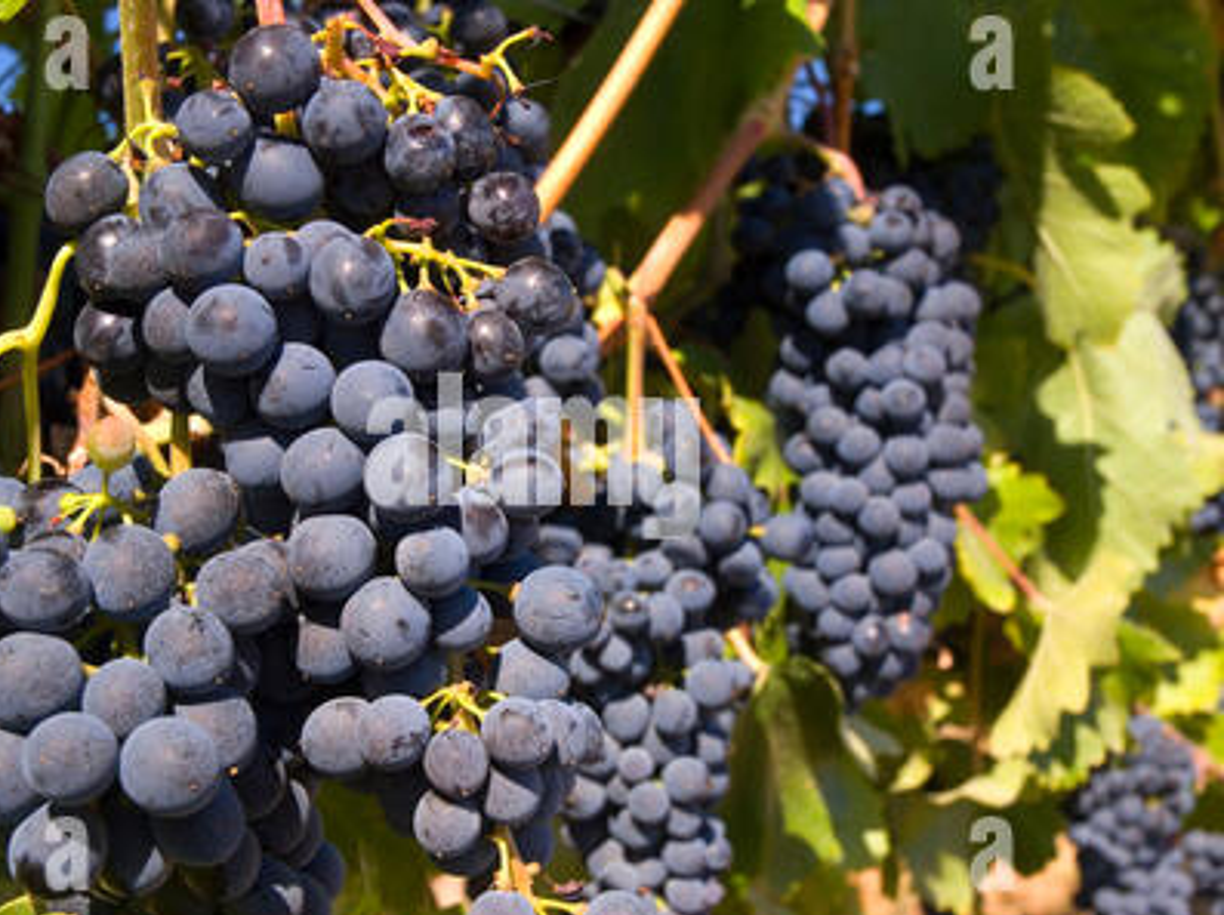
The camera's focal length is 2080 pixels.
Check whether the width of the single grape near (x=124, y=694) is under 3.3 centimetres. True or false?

true

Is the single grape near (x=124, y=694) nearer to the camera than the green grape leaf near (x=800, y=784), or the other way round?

single grape

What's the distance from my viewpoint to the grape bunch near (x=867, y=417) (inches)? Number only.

22.4

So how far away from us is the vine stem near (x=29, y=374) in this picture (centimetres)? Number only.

37.6

